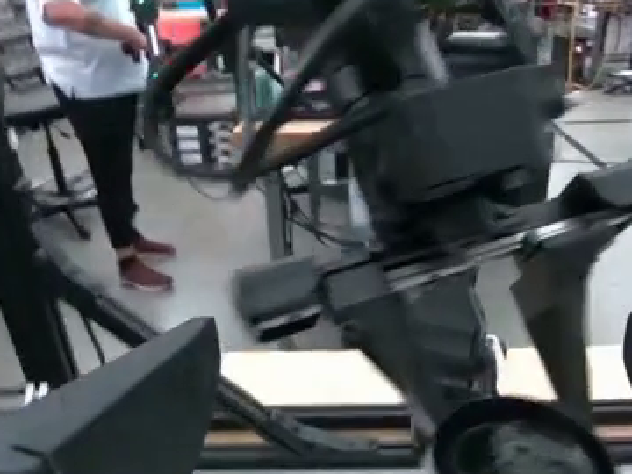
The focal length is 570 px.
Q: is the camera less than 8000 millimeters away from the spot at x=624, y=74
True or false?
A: true
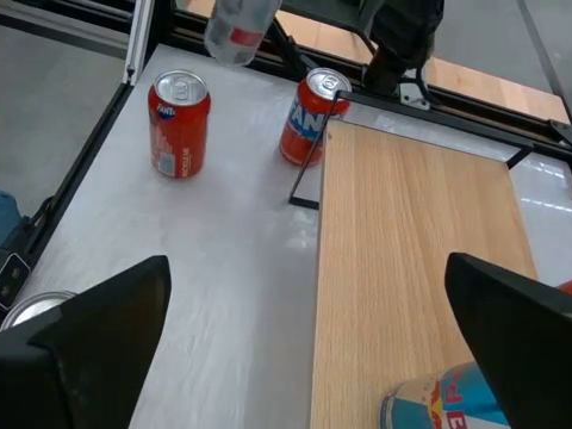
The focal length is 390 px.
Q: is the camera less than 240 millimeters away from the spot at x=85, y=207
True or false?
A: false
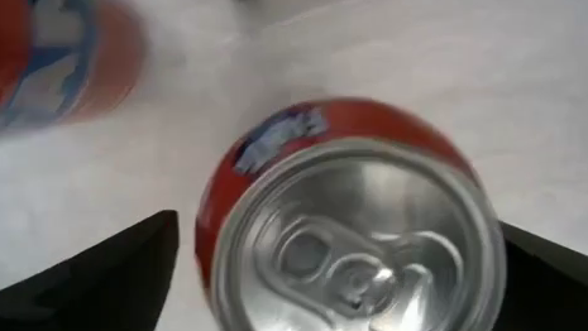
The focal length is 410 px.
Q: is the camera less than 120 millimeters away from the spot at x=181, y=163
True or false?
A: false
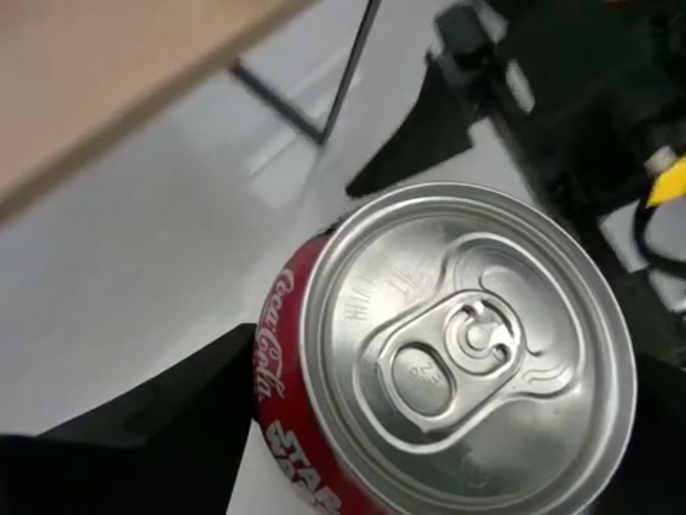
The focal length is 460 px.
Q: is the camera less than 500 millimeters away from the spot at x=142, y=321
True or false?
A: true
